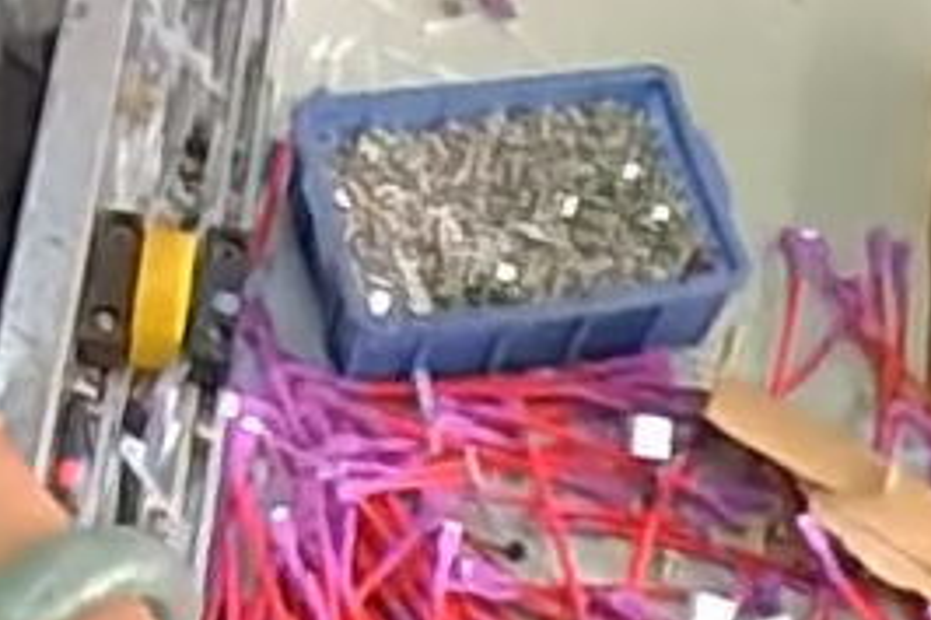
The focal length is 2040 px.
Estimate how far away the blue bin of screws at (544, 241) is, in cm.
73.9
